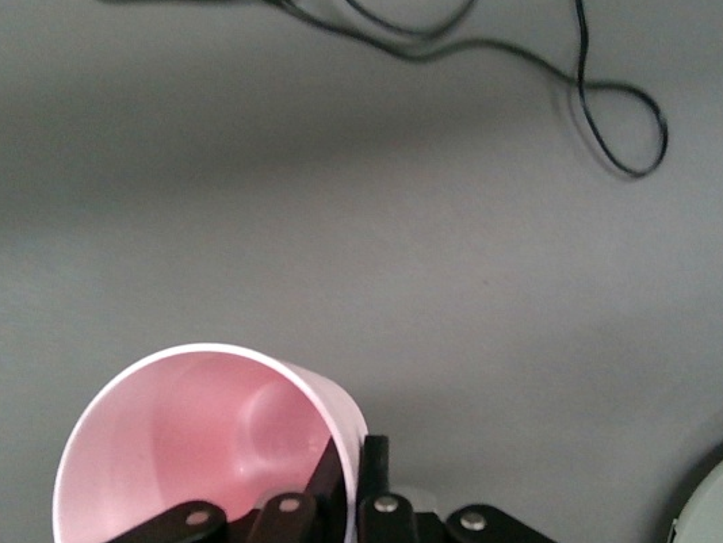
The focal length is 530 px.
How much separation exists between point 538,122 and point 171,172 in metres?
0.253

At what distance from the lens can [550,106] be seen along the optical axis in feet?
1.168

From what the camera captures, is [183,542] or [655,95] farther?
[655,95]

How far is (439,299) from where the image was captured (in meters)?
0.355

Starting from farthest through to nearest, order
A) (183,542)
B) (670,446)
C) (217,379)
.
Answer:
(670,446) > (217,379) > (183,542)

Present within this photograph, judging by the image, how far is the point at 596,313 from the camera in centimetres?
35.0

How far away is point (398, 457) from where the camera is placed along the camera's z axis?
1.156 ft

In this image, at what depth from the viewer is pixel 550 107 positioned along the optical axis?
35.6 cm

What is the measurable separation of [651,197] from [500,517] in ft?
1.026

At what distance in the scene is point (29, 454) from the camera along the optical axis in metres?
0.362

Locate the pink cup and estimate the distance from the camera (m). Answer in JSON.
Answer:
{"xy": [194, 438], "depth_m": 0.205}

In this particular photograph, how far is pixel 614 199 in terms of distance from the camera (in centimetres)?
35.2

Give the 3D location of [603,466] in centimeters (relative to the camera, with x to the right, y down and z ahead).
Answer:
(16.5, 13.3, 34.6)

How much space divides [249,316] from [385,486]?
24.5 cm

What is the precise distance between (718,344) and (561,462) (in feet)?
0.441

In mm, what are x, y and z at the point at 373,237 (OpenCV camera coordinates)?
(8, -23, 358)

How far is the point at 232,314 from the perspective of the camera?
0.360 m

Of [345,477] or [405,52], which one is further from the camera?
[405,52]
